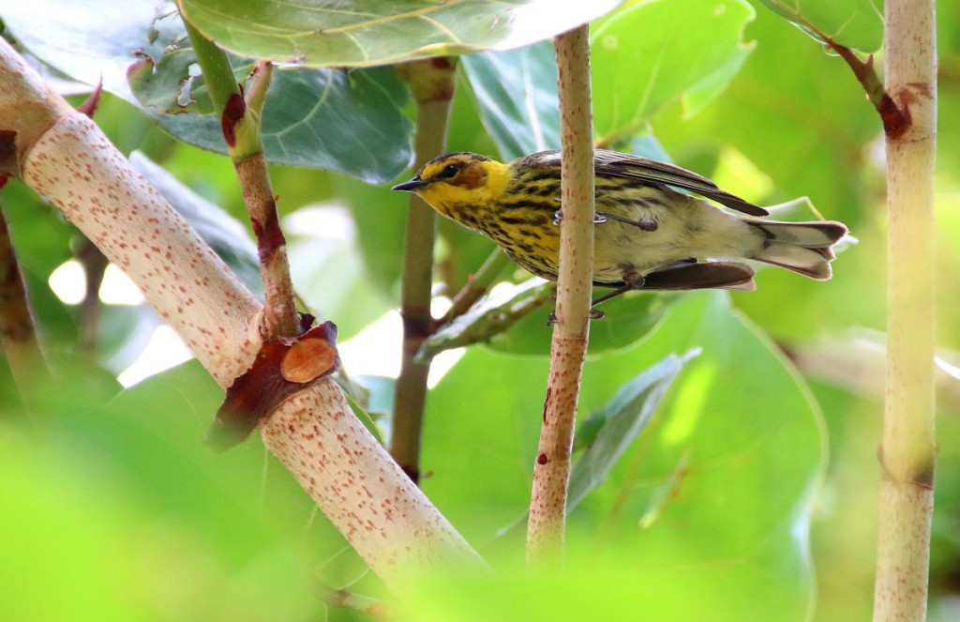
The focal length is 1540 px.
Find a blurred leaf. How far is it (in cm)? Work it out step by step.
Pixel: (618, 425)
Edges: (566, 508), (693, 350)
Size in pixels = sqrt((693 - 566)^2 + (508 - 350)^2) = 203 px
Physical size ≈ 5.4 cm
Depth = focal length * physical size / size in pixels = 1540 * 5.4 / 203 = 41.0 cm
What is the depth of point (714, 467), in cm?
47.5
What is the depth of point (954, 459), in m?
0.584
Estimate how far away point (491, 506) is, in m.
0.475
